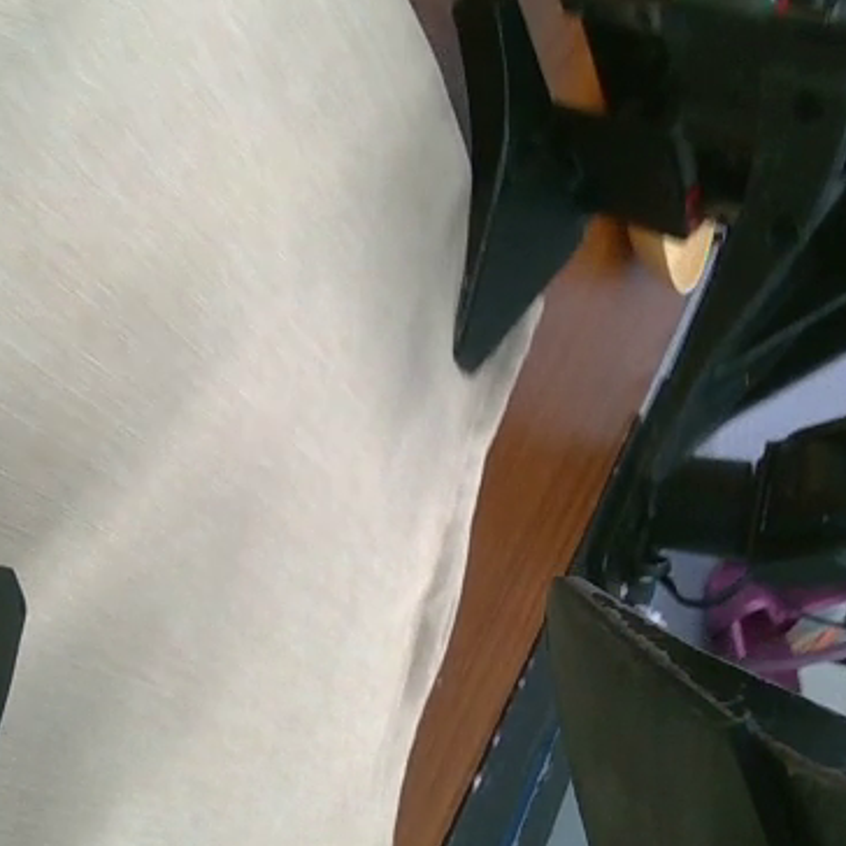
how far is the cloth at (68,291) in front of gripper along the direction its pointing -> 2.1 inches
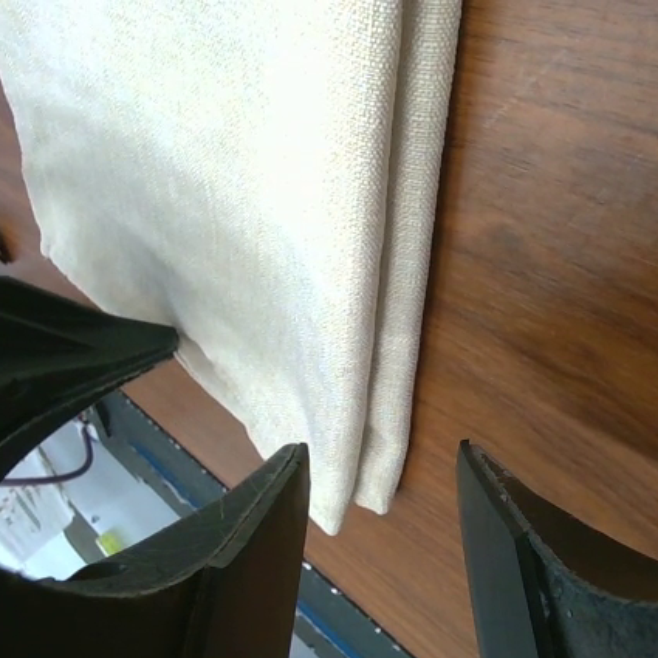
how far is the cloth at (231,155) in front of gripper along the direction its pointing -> 3.9 inches
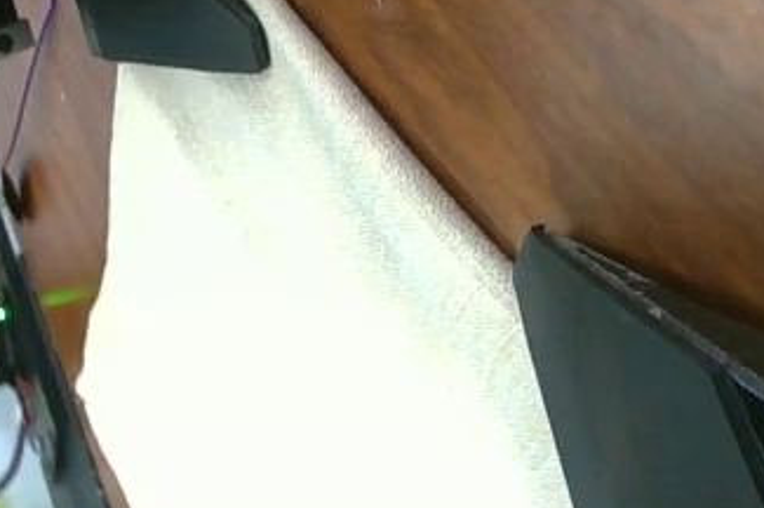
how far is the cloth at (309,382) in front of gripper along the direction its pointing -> 0.7 inches
